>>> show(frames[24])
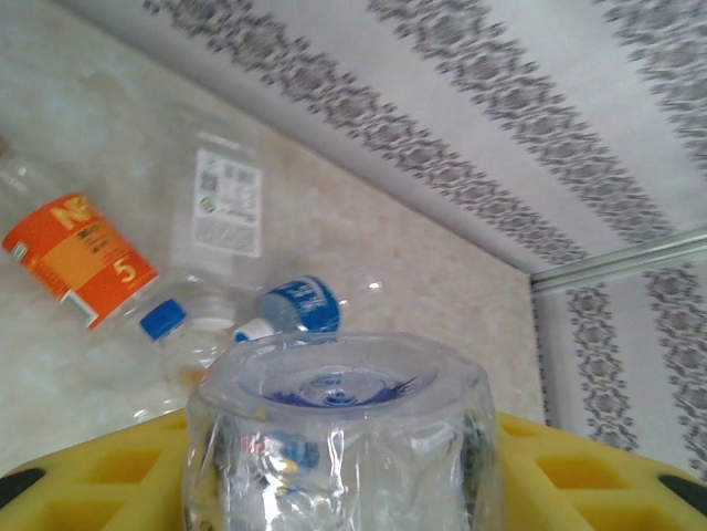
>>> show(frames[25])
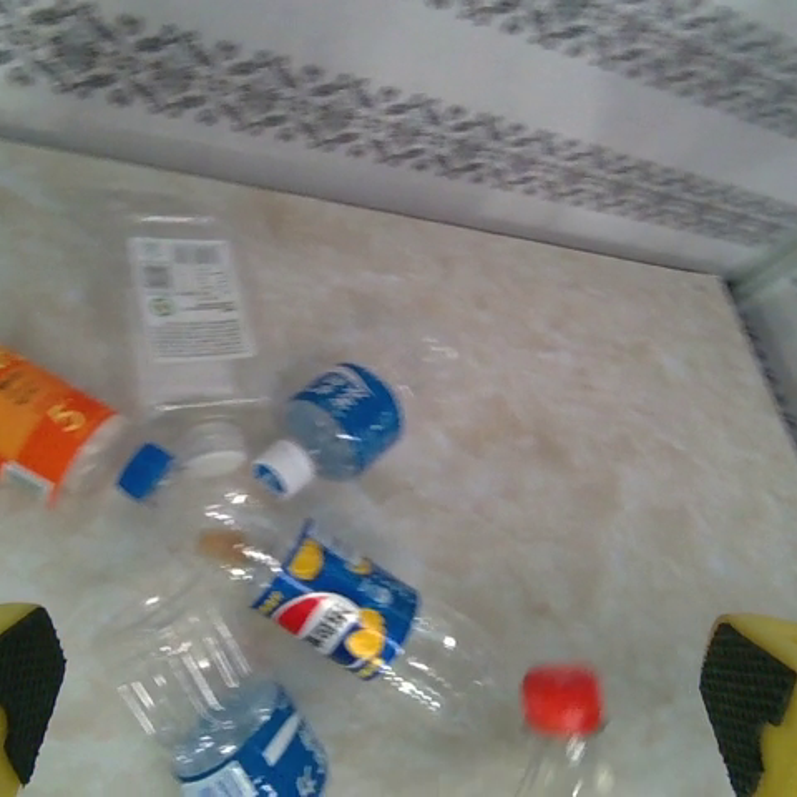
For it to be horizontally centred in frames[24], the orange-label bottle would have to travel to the right.
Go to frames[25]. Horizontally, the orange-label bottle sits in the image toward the left.
